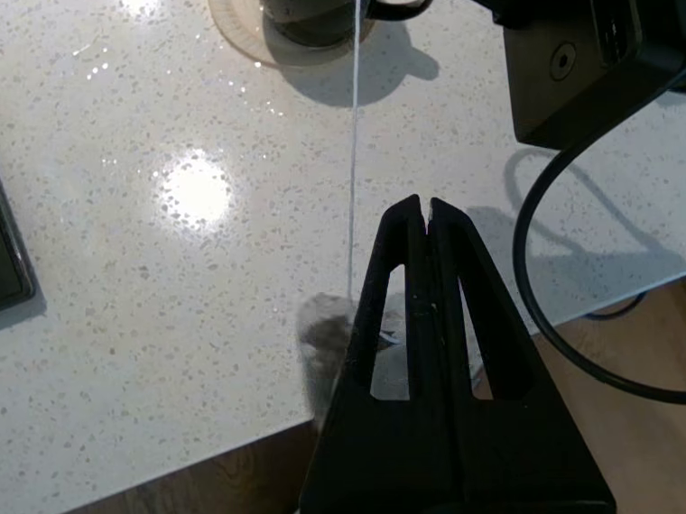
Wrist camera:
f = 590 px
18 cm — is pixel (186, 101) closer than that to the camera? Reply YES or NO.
NO

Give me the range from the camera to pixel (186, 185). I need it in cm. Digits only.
37.5

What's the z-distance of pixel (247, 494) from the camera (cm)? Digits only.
108.2

